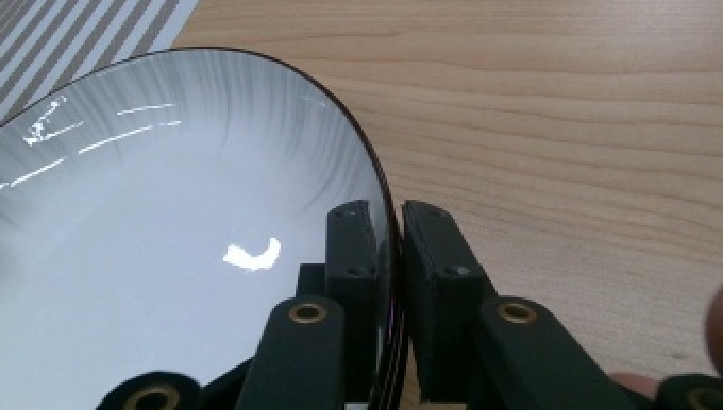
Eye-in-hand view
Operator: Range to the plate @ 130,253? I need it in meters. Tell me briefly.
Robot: 0.162 metres, roughly.
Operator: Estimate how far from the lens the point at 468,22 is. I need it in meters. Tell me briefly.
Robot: 0.195 metres, roughly.
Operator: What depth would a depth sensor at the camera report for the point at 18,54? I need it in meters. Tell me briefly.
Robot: Approximately 0.287 metres.
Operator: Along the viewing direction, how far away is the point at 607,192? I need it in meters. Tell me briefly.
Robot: I'd estimate 0.146 metres.
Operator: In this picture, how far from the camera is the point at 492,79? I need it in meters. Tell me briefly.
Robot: About 0.178 metres from the camera.
